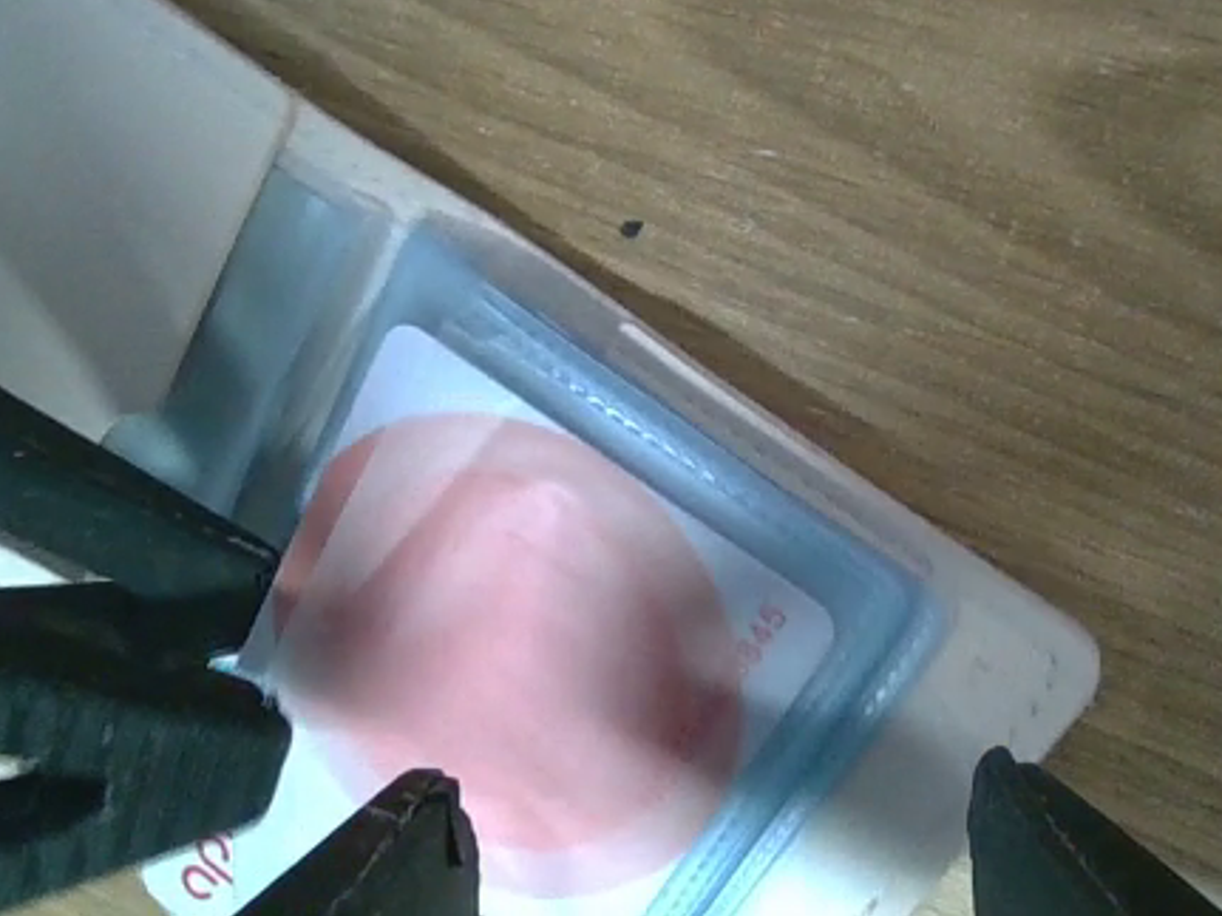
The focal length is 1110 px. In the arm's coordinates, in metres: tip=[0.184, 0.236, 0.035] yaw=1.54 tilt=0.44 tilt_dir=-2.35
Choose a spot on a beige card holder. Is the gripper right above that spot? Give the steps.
Beige card holder: at (55, 148)
Going straight down, the gripper lands at: (791, 734)
Gap right in the image ≈ -0.095 m
Gap up in the image ≈ 0.064 m
Image right, in the arm's axes = (cos(yaw), sin(yaw)) = (cos(1.54), sin(1.54)) = (0.031, 1.000)
Image up, in the arm's axes = (-sin(yaw), cos(yaw)) = (-1.000, 0.031)
Move = gap right × image right + gap up × image up = -0.095 × (0.031, 1.000) + 0.064 × (-1.000, 0.031) = (-0.067, -0.093) m
Goal = tip + move = (0.184, 0.236) + (-0.067, -0.093) = (0.117, 0.143) m
Length of the move = √((-0.067)² + (-0.093)²) = 0.115 m
Lined up (within 0.02 m)? 0.115 ≥ 0.02, so no
